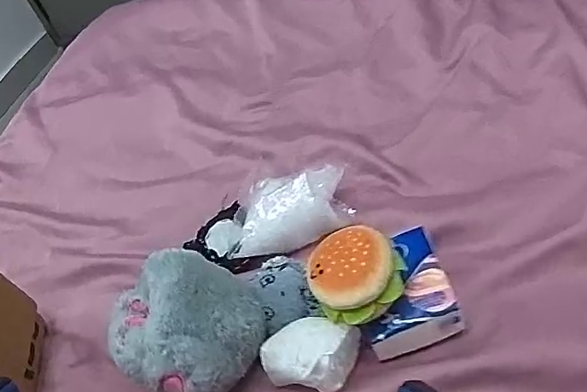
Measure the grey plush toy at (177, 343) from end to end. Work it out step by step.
Real size ≈ 7.8 cm
Endpoints: (147, 389), (225, 270)
Size in pixels = √((225 - 147)² + (389 - 270)²) = 142 px
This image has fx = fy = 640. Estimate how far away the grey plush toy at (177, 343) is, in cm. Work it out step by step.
Distance = focal length × real size / size in pixels = 640 × 7.8 / 142 = 35.2 cm
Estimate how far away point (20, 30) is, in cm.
167.8
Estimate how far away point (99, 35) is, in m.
0.71
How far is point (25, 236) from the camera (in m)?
0.54
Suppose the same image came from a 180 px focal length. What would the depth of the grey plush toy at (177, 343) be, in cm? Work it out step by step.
Distance = focal length × real size / size in pixels = 180 × 7.8 / 142 = 9.9 cm
